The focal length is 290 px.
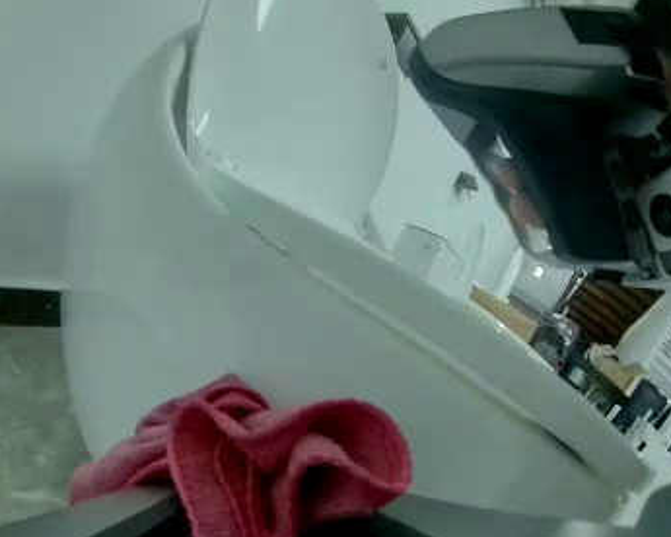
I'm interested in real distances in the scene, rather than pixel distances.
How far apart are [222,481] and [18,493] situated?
41.2 centimetres

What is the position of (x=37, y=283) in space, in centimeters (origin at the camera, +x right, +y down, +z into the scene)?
(-57.3, 0.0, 39.2)

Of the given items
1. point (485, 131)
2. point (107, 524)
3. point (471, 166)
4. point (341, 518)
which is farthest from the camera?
point (471, 166)

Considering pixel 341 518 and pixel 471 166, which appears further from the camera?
pixel 471 166

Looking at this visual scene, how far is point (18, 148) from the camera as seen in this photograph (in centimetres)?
31.0

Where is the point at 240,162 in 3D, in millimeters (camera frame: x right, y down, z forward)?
(-96, -117, 303)

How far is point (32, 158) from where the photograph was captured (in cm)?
33.5

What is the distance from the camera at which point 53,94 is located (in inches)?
12.90

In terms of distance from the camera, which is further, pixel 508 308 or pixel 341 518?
pixel 508 308

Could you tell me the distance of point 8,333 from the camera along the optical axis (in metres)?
0.340

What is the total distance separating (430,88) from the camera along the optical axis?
0.355 ft

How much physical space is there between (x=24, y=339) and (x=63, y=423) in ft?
0.757

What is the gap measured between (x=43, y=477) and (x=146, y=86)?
0.478 meters

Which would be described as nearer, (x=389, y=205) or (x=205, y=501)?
(x=205, y=501)

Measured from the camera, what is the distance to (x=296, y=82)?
35.7cm

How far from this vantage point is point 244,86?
292mm

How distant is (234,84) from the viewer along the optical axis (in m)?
0.280

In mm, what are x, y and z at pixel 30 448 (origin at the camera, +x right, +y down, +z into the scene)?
(-411, 238, 212)

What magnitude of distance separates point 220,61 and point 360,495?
344mm

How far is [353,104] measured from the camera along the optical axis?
17.46 inches

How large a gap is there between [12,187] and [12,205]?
0.107ft

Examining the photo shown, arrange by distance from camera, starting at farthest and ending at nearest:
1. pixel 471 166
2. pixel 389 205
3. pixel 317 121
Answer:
1. pixel 471 166
2. pixel 389 205
3. pixel 317 121

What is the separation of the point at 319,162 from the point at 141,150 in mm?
271
